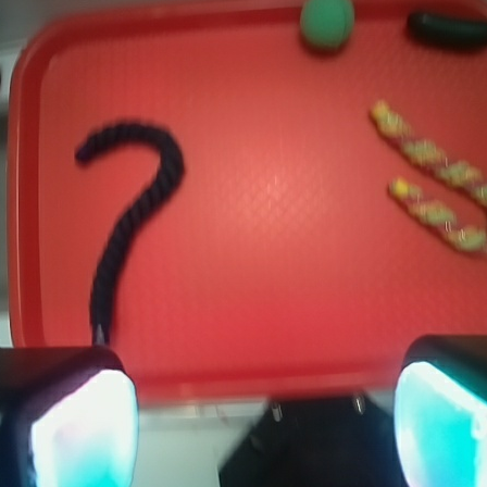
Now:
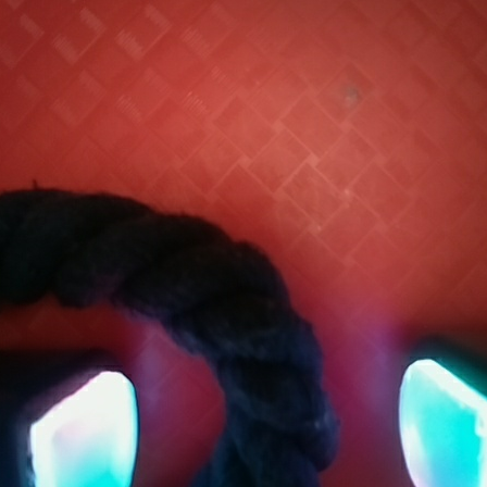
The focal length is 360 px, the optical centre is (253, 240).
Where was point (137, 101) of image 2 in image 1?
[144, 108]
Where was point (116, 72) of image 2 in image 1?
[140, 102]
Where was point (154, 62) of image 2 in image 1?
[148, 100]
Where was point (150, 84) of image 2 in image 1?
[147, 104]
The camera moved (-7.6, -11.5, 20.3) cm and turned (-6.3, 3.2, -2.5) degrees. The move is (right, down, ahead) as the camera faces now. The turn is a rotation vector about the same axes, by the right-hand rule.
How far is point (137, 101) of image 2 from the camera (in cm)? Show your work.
In image 1: (144, 108)
Lens distortion: small
Without the rotation = (144, 108) rotated by (6.3, -3.2, 2.5) degrees = (123, 52)
Disparity in y = 52 - 101 = -49 px
Pixels from centre = 52 - 240 = -188 px
Depth = (focal length × move down - pixels from centre × move ahead) / disparity = (360 × (-11.5) - (-188) × 20.3) / (-49) = (-4140 - (-3816.4)) / (-49) = -323.6 / (-49) = 6.6 cm
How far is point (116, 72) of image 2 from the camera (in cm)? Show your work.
In image 1: (140, 102)
Lens distortion: small
Without the rotation = (140, 102) rotated by (6.3, -3.2, 2.5) degrees = (118, 45)
Disparity in y = 45 - 72 = -27 px
Pixels from centre = 45 - 240 = -195 px
Depth = (focal length × move down - pixels from centre × move ahead) / disparity = (360 × (-11.5) - (-195) × 20.3) / (-27) = (-4140 - (-3958.5)) / (-27) = -181.5 / (-27) = 6.7 cm
